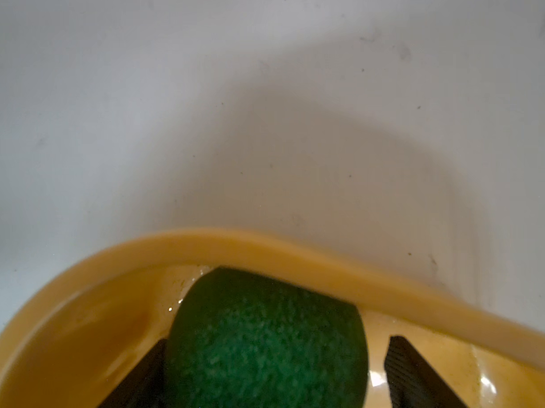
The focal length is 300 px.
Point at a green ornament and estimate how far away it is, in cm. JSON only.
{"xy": [266, 369], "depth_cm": 7.5}
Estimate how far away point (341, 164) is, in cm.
11.6
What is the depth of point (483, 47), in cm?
11.3
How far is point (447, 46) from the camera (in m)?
0.113
